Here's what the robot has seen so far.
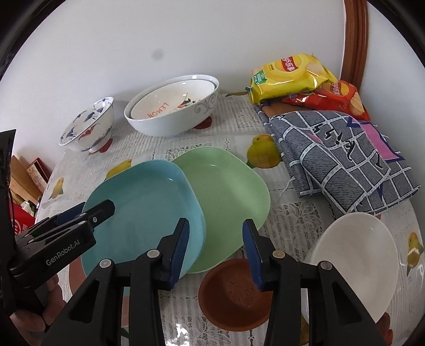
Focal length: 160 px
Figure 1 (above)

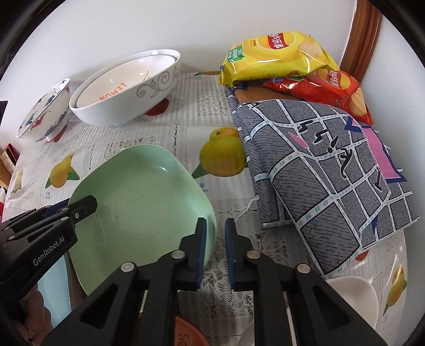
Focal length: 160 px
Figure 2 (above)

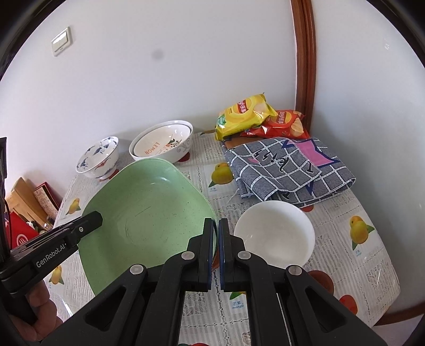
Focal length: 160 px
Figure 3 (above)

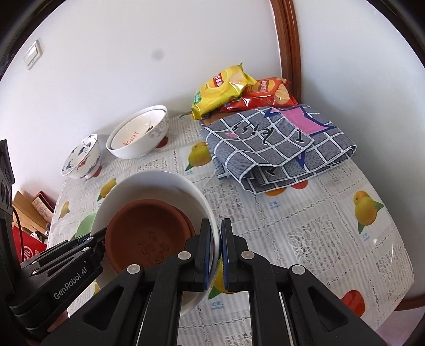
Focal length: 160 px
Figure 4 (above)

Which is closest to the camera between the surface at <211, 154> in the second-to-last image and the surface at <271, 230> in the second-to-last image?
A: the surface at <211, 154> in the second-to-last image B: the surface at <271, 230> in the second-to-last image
B
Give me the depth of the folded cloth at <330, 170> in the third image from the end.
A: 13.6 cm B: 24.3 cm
A
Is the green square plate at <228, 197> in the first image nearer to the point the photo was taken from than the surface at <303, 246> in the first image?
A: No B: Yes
A
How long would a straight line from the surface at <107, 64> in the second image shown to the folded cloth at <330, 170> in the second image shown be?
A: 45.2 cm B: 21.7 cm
A
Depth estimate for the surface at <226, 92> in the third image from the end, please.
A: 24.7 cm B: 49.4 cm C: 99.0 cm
A
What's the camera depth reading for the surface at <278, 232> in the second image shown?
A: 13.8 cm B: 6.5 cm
A
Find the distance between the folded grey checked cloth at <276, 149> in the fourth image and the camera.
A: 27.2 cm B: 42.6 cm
A
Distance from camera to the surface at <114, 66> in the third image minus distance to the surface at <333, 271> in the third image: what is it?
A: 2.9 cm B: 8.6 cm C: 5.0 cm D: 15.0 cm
D
